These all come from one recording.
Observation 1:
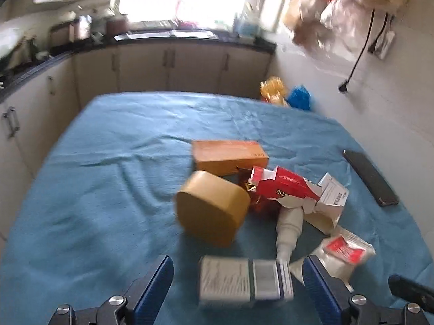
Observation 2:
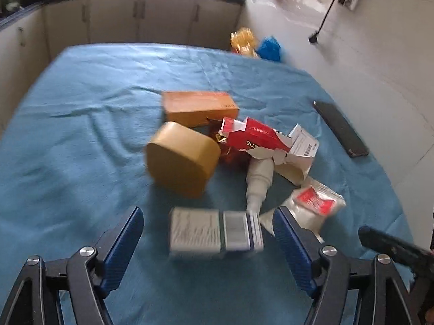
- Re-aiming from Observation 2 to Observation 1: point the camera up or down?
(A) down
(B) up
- (B) up
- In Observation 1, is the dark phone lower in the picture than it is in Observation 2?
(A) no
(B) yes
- (B) yes
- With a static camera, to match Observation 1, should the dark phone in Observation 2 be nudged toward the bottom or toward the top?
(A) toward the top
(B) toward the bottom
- (B) toward the bottom
